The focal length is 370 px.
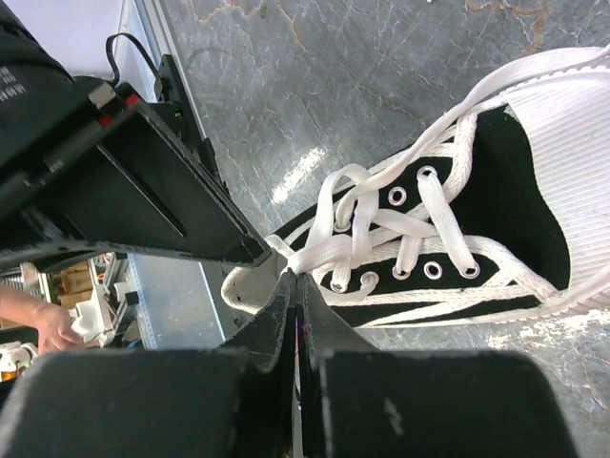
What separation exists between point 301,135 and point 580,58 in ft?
0.663

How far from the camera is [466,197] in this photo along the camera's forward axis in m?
0.153

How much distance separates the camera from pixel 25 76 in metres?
0.148

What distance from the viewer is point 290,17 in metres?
0.293

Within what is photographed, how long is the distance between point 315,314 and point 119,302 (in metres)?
0.927

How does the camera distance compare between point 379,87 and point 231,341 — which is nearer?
point 231,341

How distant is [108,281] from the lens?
0.940 m

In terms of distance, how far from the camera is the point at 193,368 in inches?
1.31

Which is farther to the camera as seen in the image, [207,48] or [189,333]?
[189,333]

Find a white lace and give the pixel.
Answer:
(329, 250)

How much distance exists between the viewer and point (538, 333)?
0.593 ft

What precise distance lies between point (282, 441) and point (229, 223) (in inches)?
4.10

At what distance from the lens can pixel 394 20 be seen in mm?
220

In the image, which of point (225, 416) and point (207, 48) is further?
point (207, 48)

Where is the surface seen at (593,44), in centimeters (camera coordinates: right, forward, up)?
(11.7, 14.9, 7.5)

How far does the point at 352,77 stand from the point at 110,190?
0.174 meters

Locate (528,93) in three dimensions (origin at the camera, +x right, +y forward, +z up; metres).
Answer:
(0.083, 0.137, 0.050)

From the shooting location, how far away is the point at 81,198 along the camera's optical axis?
0.489 feet
